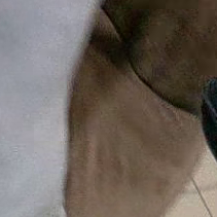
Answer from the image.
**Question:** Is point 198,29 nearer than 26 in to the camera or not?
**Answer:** yes

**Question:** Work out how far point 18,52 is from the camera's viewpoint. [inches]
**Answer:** 11.9 in

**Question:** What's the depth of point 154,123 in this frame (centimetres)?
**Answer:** 52.0 cm

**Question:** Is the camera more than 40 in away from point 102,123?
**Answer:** no

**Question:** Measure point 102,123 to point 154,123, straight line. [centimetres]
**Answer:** 7.0 cm

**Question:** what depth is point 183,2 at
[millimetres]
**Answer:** 459 mm

